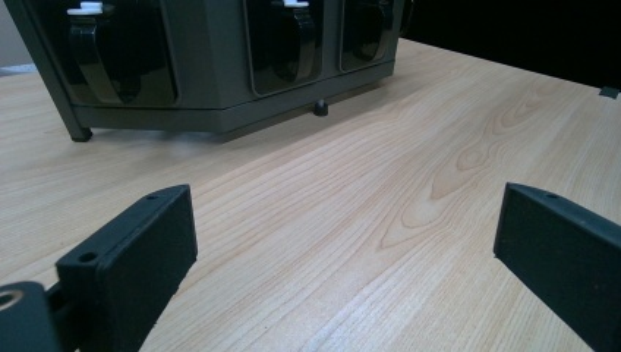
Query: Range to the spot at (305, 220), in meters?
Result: 0.234 metres
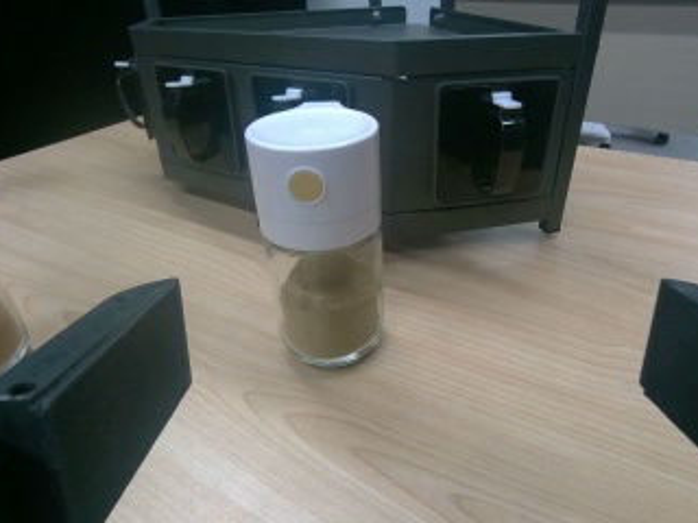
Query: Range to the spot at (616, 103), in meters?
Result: 1.426 metres
